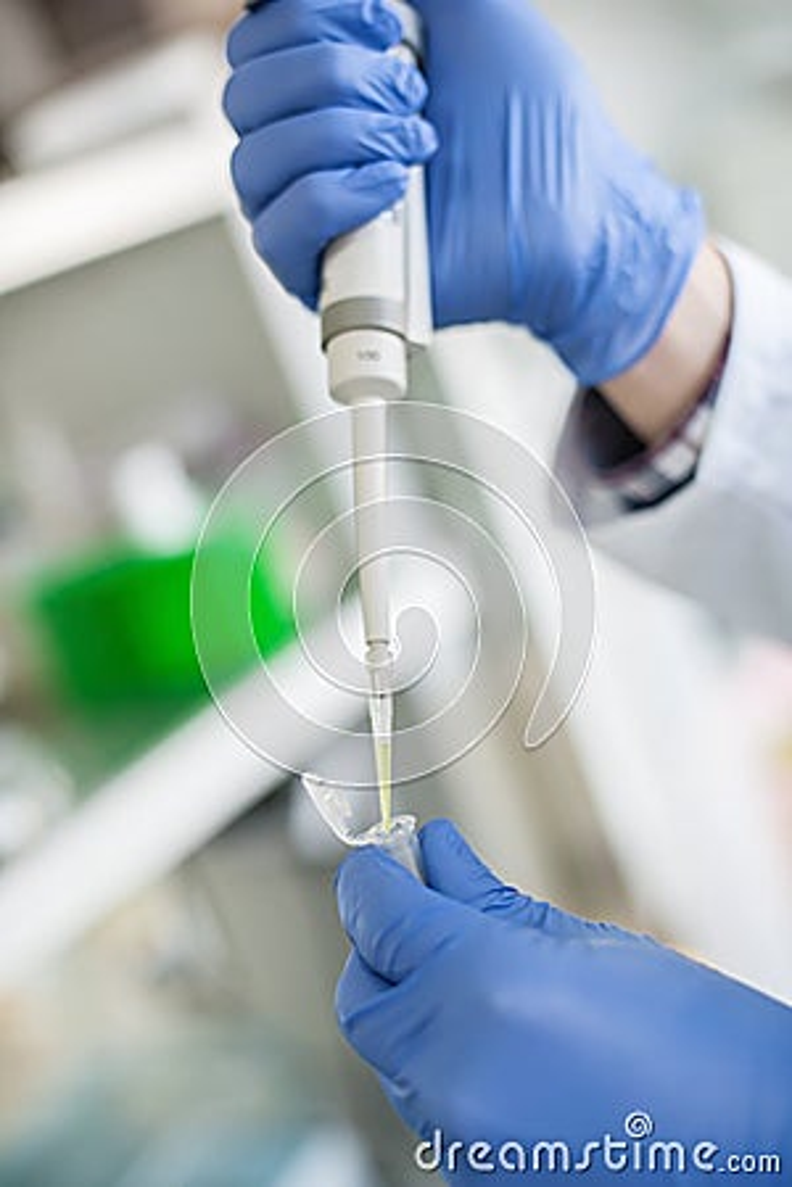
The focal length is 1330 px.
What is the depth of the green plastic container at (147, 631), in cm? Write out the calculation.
Edge pixels: (44, 639), (283, 598)
Real size: about 19.4 cm
Size in pixels = sqrt((283 - 44)^2 + (639 - 598)^2) = 242 px
Distance = focal length * real size / size in pixels = 1330 * 19.4 / 242 = 106.6 cm
